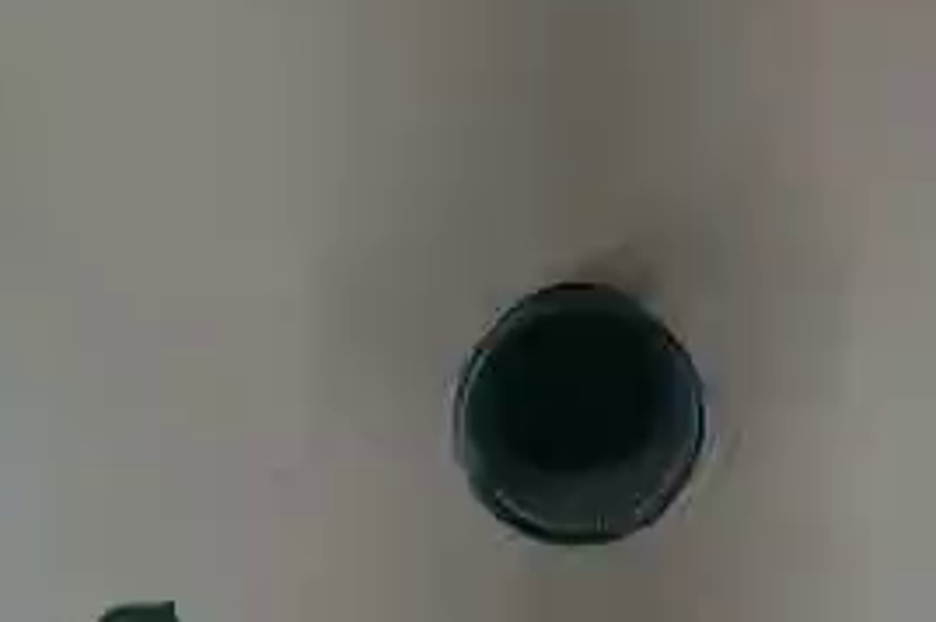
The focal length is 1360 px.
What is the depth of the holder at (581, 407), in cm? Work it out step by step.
Real size ≈ 9.7 cm
Edge pixels: (487, 508), (669, 325)
Size in pixels = √((669 - 487)² + (508 - 325)²) = 258 px
Distance from the camera = focal length × real size / size in pixels = 1360 × 9.7 / 258 = 51.1 cm
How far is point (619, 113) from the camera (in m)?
0.584
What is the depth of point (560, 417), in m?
0.556
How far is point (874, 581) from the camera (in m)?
0.580
